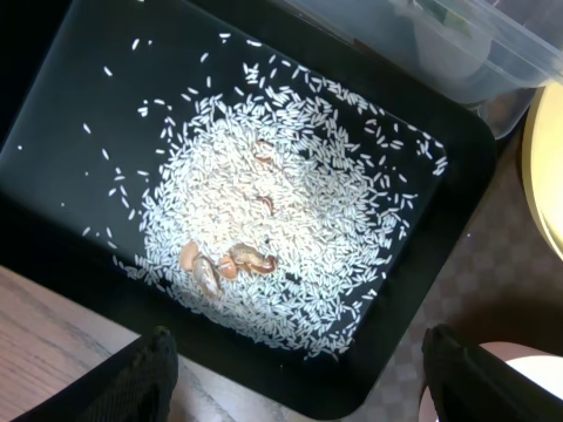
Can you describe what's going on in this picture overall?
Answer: A dark tray holds a scattered pile of white, rice-like grains with a few brownish, nut-like pieces among them. A clear plastic container sits beyond the tray, with parts of a yellow item and a pink-rimmed item at the right. Two dark gripper fingers reach in from the bottom of the view.
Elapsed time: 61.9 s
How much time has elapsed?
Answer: The elapsed time is 61.9 seconds.
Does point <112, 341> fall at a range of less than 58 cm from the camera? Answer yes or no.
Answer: yes
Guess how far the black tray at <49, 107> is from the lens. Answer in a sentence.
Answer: The range from the camera to the black tray at <49, 107> is 23.6 cm.
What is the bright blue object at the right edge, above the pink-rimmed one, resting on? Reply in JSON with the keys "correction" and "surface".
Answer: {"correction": "the object there is yellow, not bright blue", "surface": "a brownish checkered surface"}
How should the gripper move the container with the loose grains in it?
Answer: Keep it level and move slowly.
